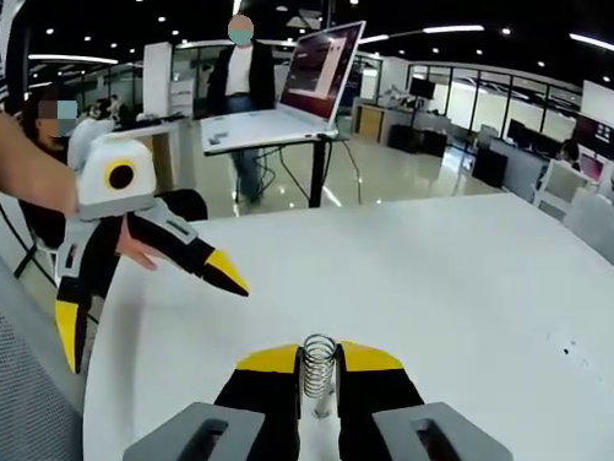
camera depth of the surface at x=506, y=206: 0.666 meters
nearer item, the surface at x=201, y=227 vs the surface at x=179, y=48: the surface at x=201, y=227
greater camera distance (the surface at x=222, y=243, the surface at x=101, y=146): the surface at x=222, y=243
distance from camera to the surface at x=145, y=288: 0.303 meters
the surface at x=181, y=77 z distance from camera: 4.270 meters
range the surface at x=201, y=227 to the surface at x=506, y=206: 0.876 meters
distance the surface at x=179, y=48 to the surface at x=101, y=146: 5.898 meters
